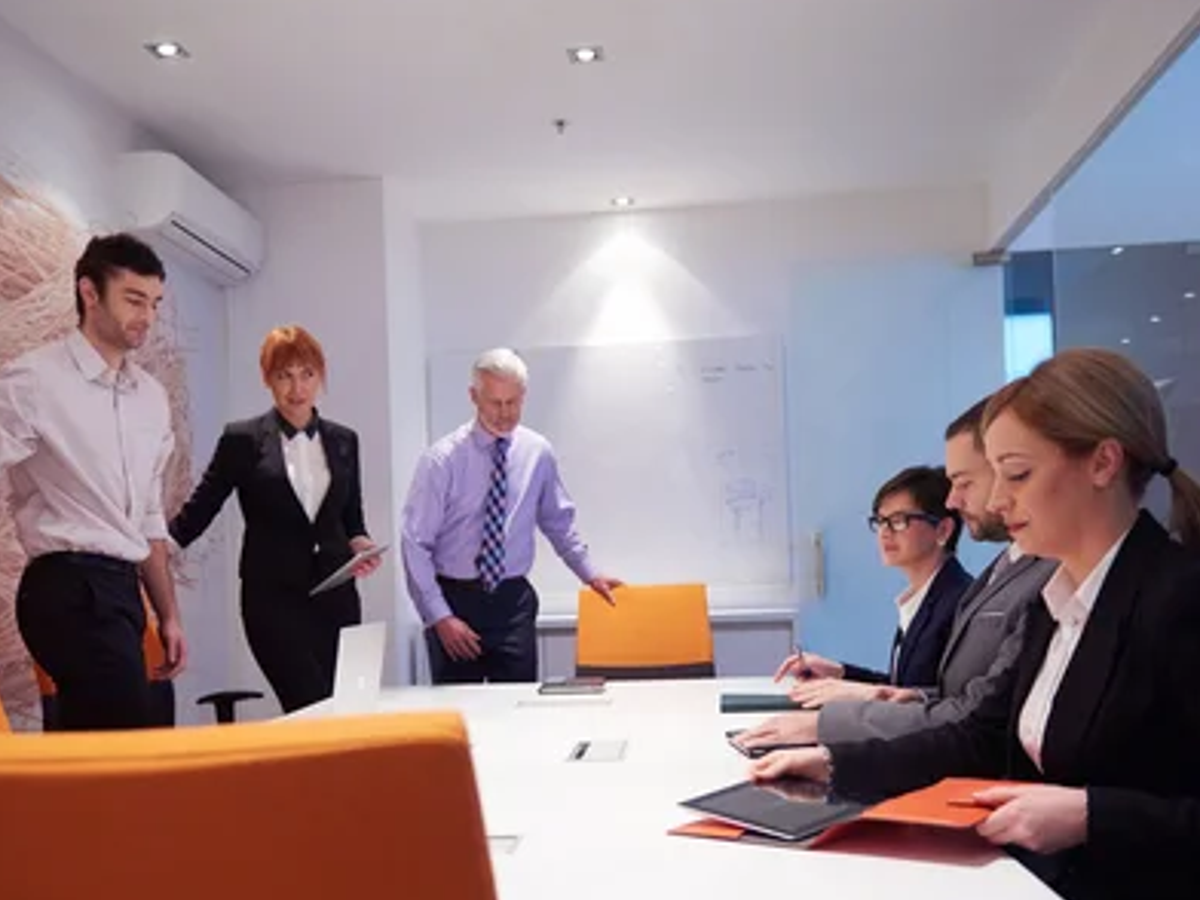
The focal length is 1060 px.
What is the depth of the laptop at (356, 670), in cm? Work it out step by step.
Endpoints: (365, 622), (355, 708)
Real span ~ 18.8 cm
Span in pixels = sqrt((365 - 355)**2 + (708 - 622)**2) = 87 px
Distance = focal length * real span / span in pixels = 1060 * 18.8 / 87 = 229.1 cm
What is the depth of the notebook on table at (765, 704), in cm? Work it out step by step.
Endpoints: (719, 706), (802, 706)
Real span ~ 18.6 cm
Span in pixels = 802 - 719 = 83 px
Distance = focal length * real span / span in pixels = 1060 * 18.6 / 83 = 237.5 cm
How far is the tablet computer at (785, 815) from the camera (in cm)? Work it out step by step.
Endpoints: (683, 807), (866, 807)
Real span ~ 23.6 cm
Span in pixels = 866 - 683 = 183 px
Distance = focal length * real span / span in pixels = 1060 * 23.6 / 183 = 136.7 cm
